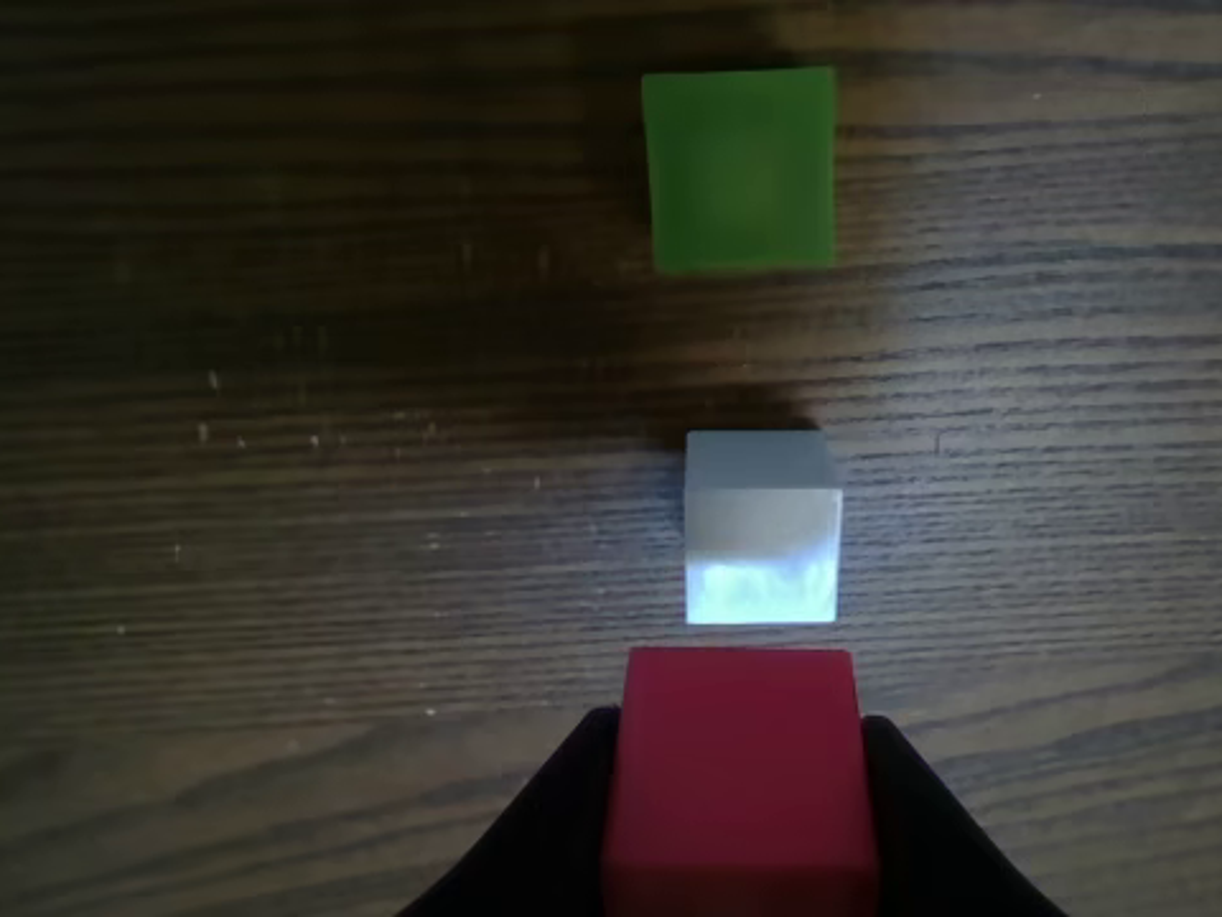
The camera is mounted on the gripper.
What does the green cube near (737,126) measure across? 2.5 cm
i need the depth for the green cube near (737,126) 11.1 cm
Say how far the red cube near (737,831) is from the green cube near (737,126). 8.7 cm
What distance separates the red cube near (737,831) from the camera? 7.5 cm
